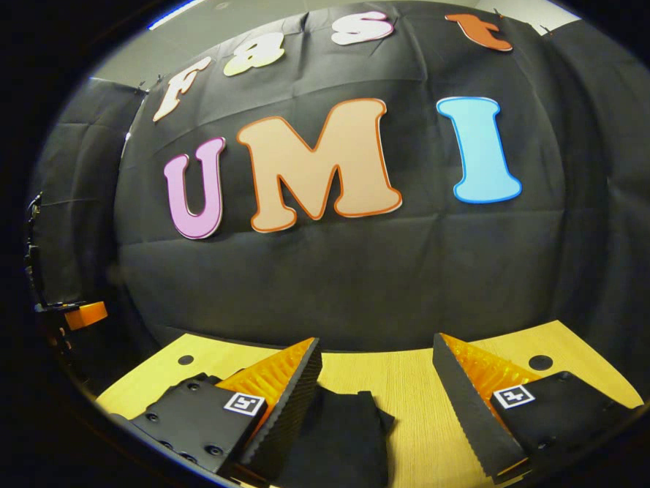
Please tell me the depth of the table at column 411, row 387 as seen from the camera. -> 13.8 inches
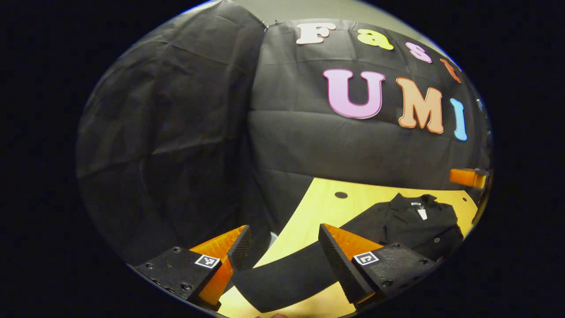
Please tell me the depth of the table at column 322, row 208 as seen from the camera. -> 14.5 inches
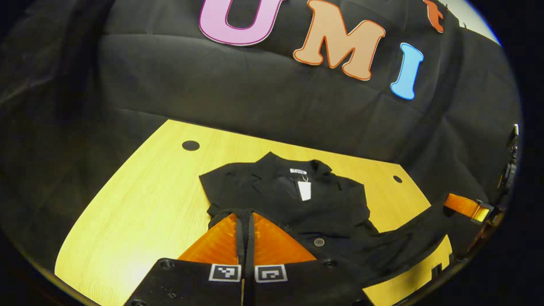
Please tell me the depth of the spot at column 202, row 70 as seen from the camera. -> 21.1 inches
